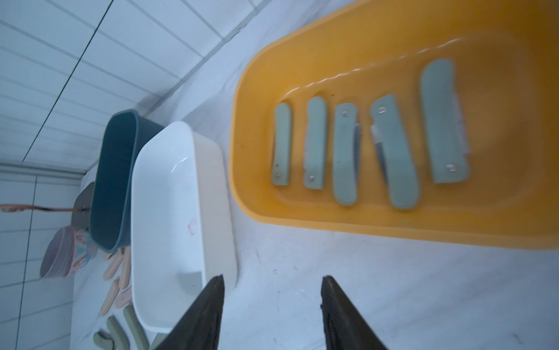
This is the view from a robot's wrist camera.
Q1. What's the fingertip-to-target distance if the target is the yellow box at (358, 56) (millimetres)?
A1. Measured from the fingertips, the yellow box is 201 mm away.

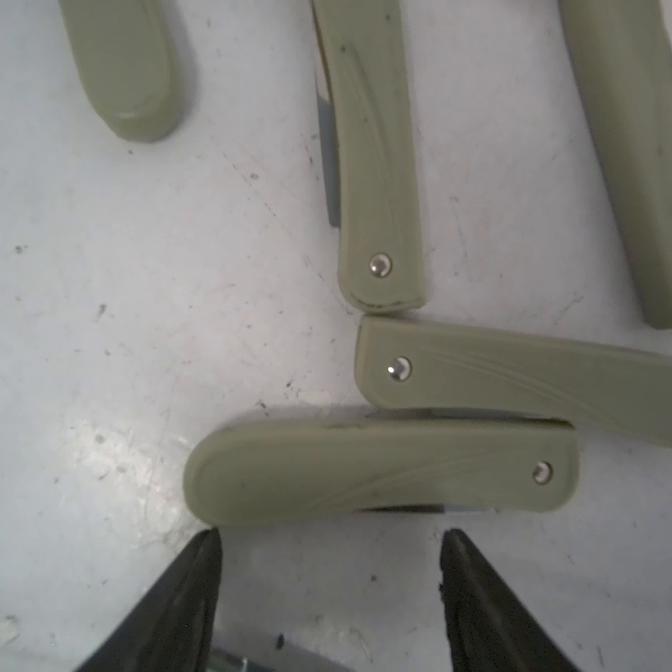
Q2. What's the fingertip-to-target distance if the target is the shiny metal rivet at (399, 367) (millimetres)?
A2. Measured from the fingertips, the shiny metal rivet at (399, 367) is 46 mm away.

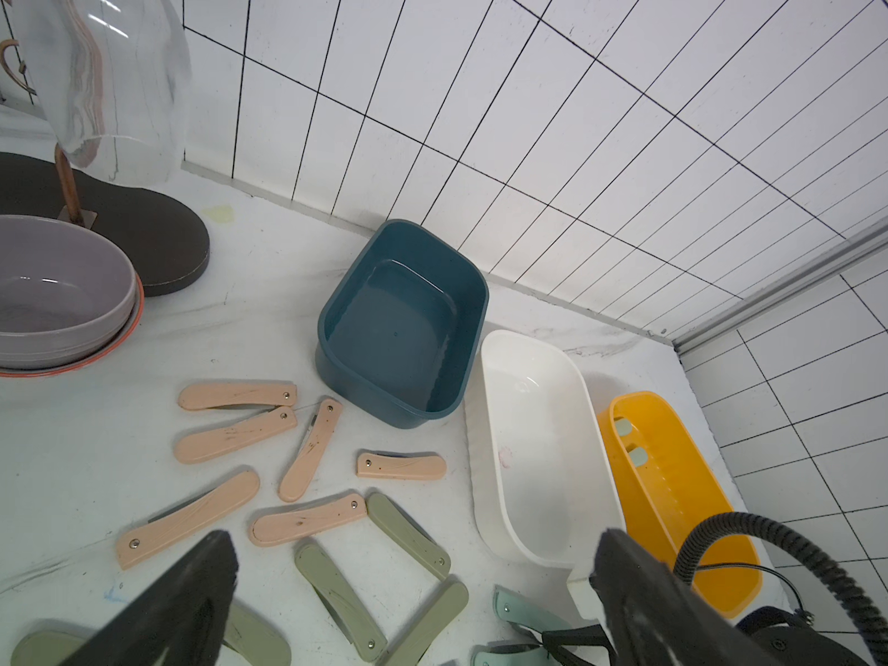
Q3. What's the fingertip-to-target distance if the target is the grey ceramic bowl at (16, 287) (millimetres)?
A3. Measured from the fingertips, the grey ceramic bowl is 352 mm away.

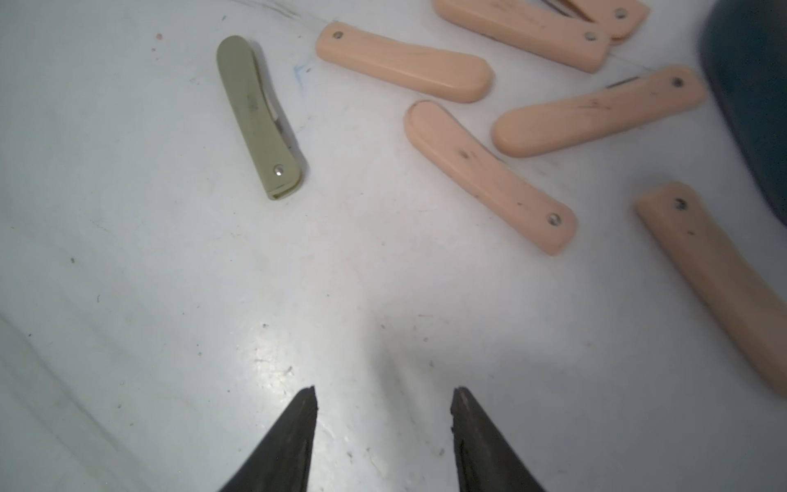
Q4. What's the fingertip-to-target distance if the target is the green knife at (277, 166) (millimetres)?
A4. Measured from the fingertips, the green knife is 119 mm away.

